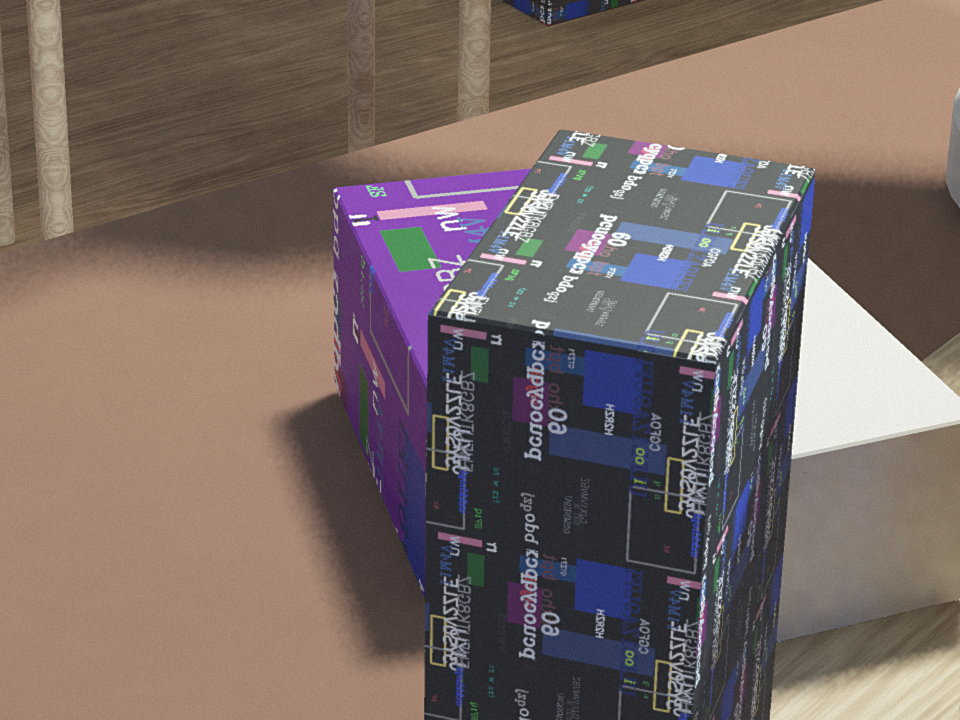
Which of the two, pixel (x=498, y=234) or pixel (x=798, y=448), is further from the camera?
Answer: pixel (x=798, y=448)
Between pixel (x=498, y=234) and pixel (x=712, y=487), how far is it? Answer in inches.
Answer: 3.0 in
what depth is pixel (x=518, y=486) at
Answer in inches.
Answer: 24.4 in
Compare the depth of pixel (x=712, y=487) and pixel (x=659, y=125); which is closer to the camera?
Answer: pixel (x=712, y=487)
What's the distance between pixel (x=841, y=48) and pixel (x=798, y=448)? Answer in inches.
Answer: 16.9 in
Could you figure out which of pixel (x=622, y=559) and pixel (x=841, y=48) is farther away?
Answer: pixel (x=841, y=48)
